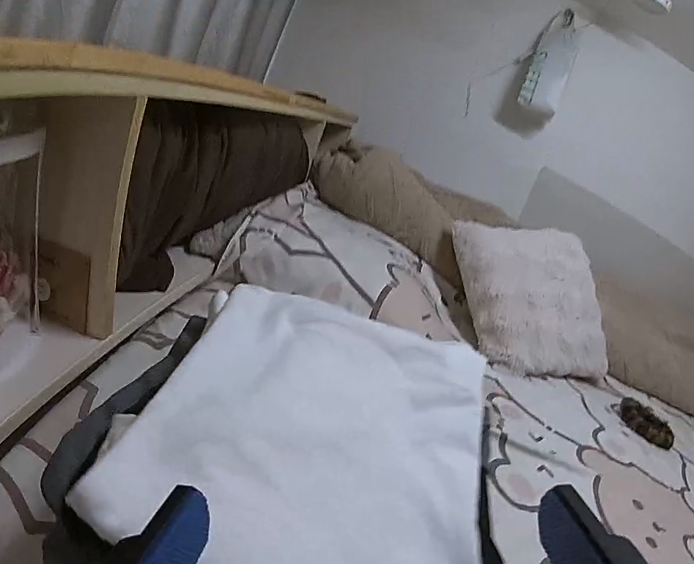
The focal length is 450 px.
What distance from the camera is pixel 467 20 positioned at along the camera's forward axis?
1.168 m

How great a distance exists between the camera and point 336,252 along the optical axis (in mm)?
771

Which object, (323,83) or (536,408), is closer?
(536,408)

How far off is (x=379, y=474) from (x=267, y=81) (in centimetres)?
135.8

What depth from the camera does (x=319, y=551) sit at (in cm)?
18.0

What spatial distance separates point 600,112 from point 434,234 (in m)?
0.724

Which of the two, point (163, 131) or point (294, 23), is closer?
point (163, 131)

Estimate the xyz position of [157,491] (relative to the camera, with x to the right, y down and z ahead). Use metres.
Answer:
(-0.080, 0.083, 0.160)

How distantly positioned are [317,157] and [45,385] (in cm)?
82.8

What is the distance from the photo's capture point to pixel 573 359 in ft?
2.942

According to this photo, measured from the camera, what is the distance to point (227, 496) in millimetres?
179

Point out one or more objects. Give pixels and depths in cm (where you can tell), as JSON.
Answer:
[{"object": "shelf", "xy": [8, 64]}, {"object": "bed", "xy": [632, 474], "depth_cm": 62.5}]

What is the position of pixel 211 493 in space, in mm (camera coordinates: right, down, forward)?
(-61, 90, 175)

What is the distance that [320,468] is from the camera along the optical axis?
224 millimetres

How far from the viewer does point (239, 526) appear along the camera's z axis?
17.0 cm

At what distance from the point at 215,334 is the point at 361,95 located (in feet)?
3.936

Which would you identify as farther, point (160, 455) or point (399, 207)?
point (399, 207)

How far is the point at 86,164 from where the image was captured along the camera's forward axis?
1.209 feet
